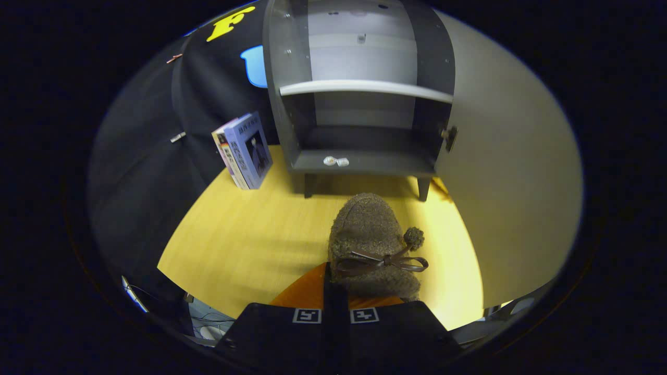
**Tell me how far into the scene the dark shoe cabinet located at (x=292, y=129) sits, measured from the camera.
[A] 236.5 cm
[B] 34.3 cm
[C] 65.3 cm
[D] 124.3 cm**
B

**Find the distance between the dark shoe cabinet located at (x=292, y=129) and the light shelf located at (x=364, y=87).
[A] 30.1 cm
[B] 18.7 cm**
B

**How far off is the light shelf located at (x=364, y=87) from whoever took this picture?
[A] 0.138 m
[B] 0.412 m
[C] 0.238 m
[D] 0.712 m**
C

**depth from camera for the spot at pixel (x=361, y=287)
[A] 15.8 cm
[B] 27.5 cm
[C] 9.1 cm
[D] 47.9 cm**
C

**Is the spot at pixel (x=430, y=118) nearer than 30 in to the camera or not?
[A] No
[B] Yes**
B

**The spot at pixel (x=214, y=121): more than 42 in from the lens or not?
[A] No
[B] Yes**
A

